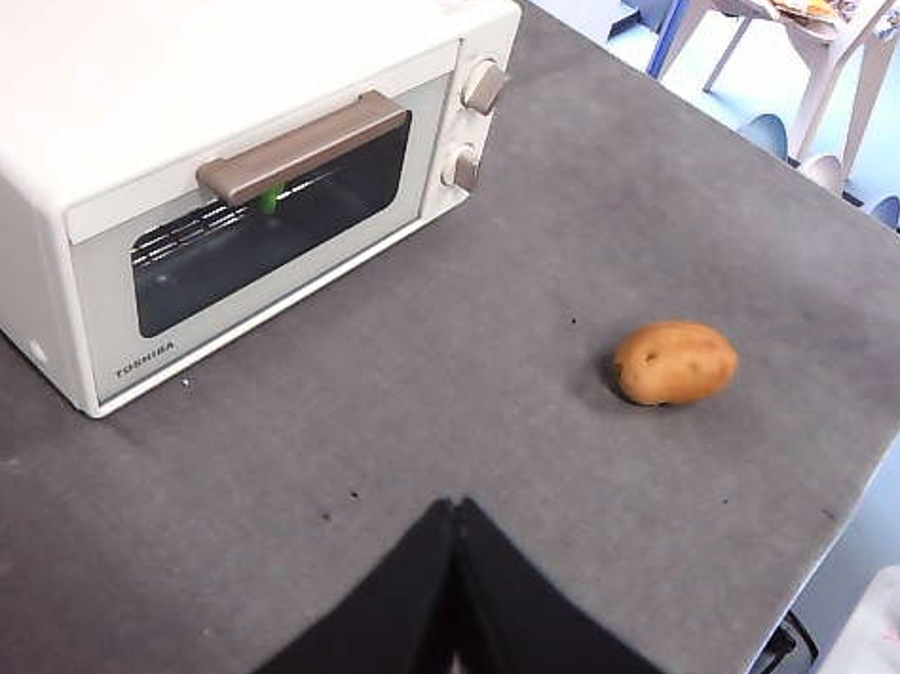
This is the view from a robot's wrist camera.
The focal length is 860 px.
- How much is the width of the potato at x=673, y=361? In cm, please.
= 6.1
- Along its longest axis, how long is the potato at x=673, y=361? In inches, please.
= 3.6
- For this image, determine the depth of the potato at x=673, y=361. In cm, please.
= 62.8
